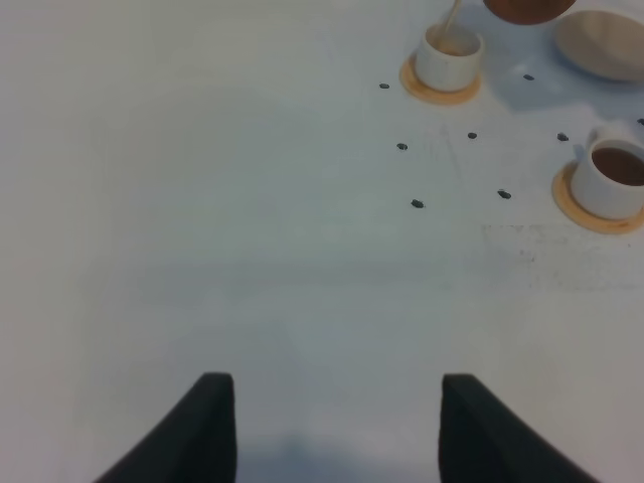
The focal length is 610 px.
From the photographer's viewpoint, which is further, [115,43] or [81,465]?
[115,43]

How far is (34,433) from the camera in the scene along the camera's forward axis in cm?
30.4

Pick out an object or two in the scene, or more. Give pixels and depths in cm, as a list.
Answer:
- beige coaster [605,44]: 53.2 cm

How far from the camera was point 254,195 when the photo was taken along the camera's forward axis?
1.351ft

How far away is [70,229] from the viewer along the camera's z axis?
38.7 cm

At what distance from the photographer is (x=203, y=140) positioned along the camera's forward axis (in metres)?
0.44

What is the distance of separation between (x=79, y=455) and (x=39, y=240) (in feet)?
0.48

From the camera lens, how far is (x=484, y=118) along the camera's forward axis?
471 mm

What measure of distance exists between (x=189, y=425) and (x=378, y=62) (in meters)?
0.46

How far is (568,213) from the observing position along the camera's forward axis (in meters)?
0.41

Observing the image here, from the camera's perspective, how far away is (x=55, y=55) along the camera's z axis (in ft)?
1.65

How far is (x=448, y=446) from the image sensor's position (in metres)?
0.12

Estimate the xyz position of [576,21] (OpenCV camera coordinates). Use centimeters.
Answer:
(22.0, -19.8, 54.6)

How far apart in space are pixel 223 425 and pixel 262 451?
20.6 cm

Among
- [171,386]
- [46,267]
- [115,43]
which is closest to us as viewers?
[171,386]

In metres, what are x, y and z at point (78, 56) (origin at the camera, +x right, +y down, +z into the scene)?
(-0.202, -0.153, 0.502)

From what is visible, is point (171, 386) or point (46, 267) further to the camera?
point (46, 267)

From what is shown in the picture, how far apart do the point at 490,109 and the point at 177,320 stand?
0.29m
